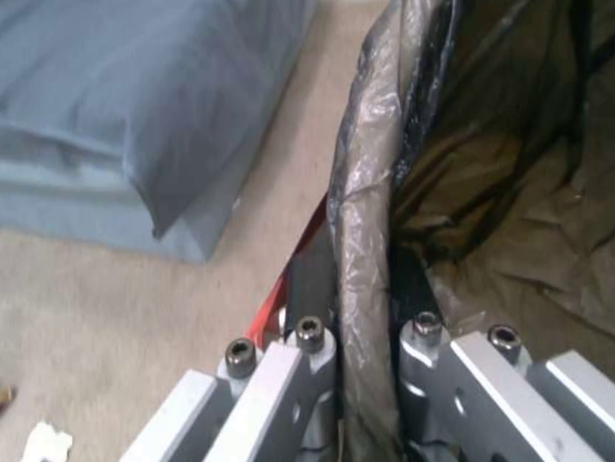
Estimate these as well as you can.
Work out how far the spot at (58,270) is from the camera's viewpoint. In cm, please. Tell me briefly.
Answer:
From where the picture was taken, the spot at (58,270) is about 81.2 centimeters away.
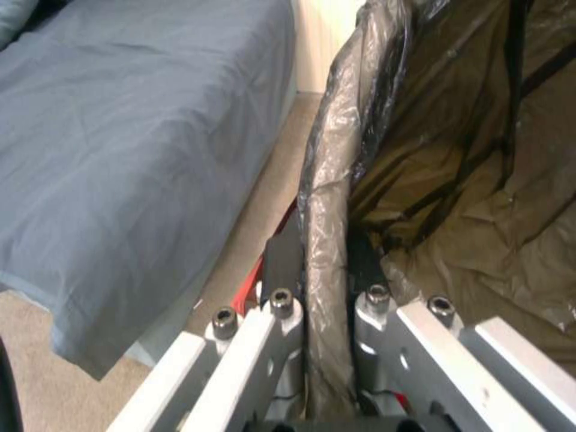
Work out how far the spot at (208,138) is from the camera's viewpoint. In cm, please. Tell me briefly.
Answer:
From where the picture was taken, the spot at (208,138) is about 50.1 centimeters away.
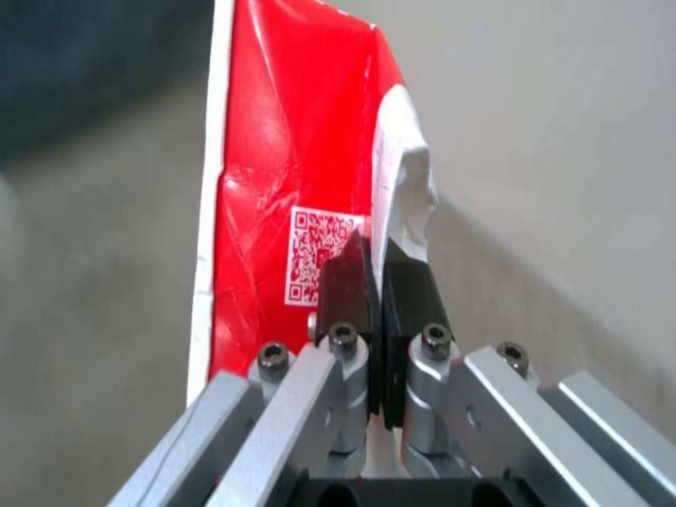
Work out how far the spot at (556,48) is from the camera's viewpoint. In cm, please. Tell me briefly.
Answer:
From where the picture was taken, the spot at (556,48) is about 53.5 centimeters away.
